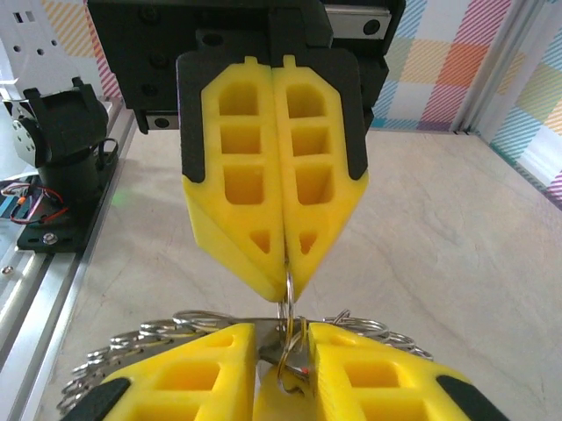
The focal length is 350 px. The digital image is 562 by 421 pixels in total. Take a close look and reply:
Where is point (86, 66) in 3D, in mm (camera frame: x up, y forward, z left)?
(271, 636, 354)

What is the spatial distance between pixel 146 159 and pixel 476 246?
1.646 ft

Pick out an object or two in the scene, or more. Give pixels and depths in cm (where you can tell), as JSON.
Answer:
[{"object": "flat metal key", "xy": [281, 350], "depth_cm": 10.1}, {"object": "small silvery ring", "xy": [289, 294]}]

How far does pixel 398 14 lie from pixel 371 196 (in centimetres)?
43.0

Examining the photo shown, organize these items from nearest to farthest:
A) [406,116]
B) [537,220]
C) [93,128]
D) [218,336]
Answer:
[218,336] → [93,128] → [537,220] → [406,116]

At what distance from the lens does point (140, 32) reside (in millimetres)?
103

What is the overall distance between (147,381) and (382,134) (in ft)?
2.316

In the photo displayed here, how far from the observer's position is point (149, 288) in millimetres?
361

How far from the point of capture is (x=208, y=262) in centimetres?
39.7

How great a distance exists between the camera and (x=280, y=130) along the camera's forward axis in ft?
0.304

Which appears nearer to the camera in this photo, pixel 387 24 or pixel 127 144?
pixel 387 24

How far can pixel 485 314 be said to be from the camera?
1.270ft

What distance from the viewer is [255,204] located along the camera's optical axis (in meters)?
0.089

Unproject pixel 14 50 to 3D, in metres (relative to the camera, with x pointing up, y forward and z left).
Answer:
(0.149, 0.316, 0.243)

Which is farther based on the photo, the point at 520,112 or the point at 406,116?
the point at 406,116

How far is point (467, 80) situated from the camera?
2.499ft

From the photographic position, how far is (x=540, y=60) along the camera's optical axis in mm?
654

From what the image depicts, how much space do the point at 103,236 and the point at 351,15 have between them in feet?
1.258
